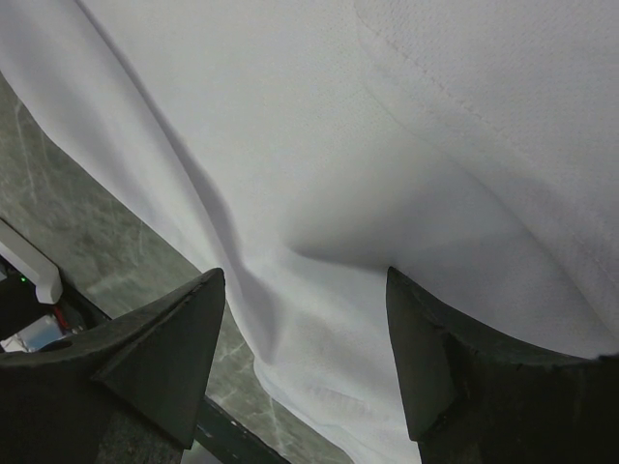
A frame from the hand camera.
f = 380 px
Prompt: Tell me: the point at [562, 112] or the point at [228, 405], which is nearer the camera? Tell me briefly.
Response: I'd say the point at [562, 112].

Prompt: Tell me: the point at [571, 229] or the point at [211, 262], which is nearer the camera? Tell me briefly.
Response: I'd say the point at [571, 229].

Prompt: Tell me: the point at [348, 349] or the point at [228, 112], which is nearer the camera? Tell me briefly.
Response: I'd say the point at [228, 112].

